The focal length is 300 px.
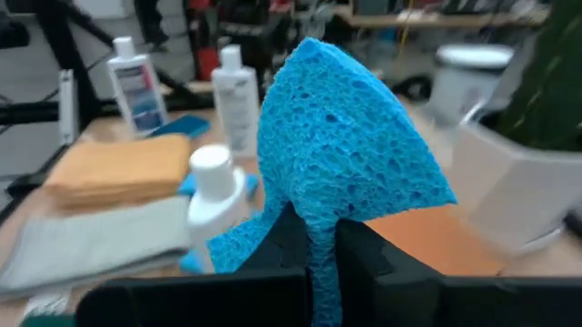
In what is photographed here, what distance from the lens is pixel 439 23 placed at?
199.8 cm

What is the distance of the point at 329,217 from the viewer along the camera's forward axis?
0.288 ft

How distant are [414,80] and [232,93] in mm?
481

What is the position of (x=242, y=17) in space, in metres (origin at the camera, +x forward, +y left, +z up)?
(0.463, 0.079, 0.233)

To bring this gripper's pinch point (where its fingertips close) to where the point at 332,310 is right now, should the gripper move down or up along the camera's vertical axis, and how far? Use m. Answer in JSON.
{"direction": "down", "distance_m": 0.025}

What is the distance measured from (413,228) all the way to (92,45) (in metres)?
0.65

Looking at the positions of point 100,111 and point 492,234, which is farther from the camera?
point 100,111

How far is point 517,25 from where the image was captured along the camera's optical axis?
210.9 centimetres

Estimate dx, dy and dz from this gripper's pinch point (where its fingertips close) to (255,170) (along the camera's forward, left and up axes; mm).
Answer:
(361, 70, 9)

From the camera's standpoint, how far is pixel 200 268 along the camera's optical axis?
0.30 m

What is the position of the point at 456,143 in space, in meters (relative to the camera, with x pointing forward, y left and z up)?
(0.345, -0.195, 0.024)

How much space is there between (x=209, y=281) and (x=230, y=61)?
0.42m

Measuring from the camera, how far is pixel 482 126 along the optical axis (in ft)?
1.09

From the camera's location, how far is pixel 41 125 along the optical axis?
2.020ft

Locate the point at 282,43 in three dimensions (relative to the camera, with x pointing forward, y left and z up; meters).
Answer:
(0.473, 0.016, 0.196)

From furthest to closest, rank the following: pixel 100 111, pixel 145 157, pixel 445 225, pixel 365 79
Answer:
pixel 100 111, pixel 145 157, pixel 445 225, pixel 365 79

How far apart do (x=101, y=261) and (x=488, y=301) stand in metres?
0.36

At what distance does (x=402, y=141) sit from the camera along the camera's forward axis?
8.5 centimetres

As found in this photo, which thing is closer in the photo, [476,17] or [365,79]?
[365,79]

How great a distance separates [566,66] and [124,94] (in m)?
0.58

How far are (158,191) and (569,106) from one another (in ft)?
1.53

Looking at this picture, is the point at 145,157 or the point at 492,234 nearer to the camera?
the point at 492,234

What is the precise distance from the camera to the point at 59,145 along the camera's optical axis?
0.54 metres

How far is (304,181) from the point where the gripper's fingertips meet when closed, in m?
0.02

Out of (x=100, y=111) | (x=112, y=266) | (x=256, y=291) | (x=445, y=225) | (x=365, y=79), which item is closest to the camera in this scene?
(x=256, y=291)

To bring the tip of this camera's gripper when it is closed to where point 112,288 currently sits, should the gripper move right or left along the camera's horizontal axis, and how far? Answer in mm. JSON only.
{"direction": "left", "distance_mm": 32}

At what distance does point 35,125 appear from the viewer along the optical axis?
0.62 m
